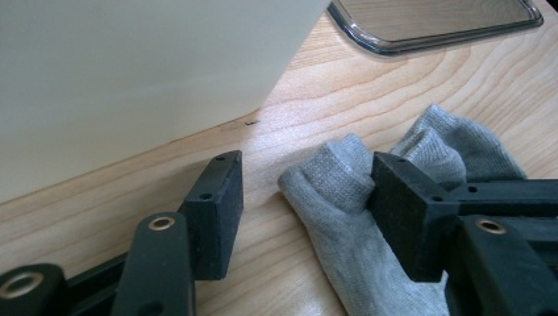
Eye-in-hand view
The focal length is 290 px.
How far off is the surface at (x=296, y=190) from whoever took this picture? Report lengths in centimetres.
9.5

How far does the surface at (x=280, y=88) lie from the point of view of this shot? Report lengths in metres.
0.140

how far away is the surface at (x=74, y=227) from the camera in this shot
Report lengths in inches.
3.4

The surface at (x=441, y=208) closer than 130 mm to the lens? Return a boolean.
true

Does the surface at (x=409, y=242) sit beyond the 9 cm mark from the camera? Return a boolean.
false

